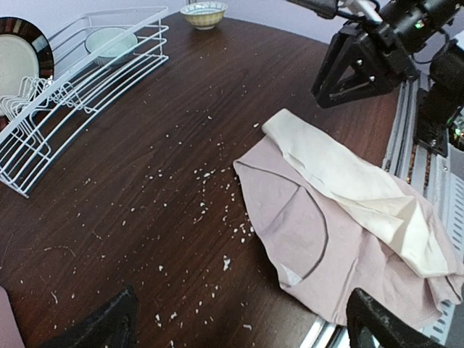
gripper lateral delta to the pink cloth at pixel [324, 257] ... Right: 84 millimeters.
remaining stroke from fingertips to the pink cloth at pixel [324, 257] ... 115 millimeters.
